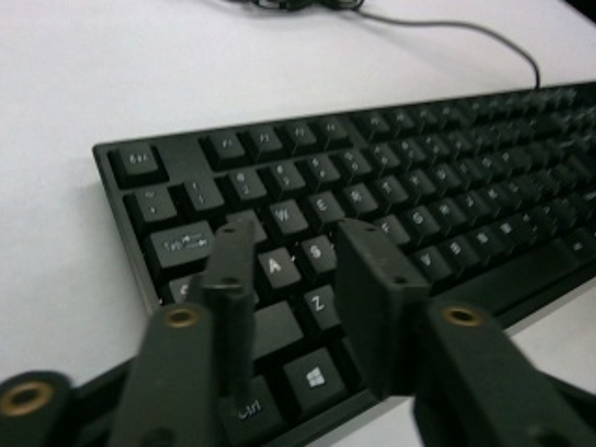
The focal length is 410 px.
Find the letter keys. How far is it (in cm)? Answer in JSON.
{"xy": [278, 267], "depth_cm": 14.7}
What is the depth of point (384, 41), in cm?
32.0
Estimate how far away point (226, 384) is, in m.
0.077
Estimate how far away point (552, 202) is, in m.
0.217
